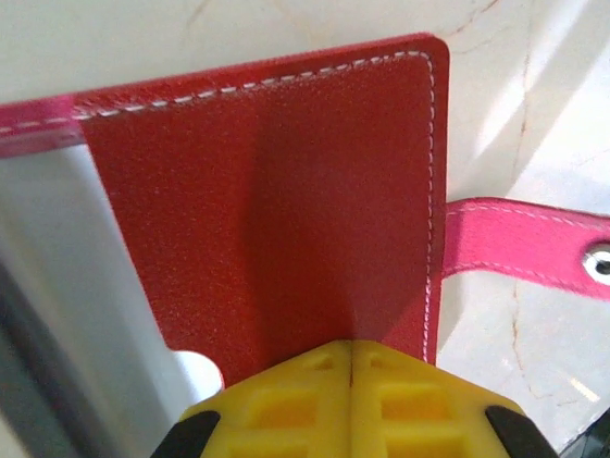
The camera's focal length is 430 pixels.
width across the red cover @ x=275, y=188 ... 6.0 cm.
straight-line distance the red cover @ x=275, y=188 to the metal snap stud @ x=607, y=263 ... 7.3 cm.
farther target (the metal snap stud, the red cover @ x=275, y=188) ... The metal snap stud.
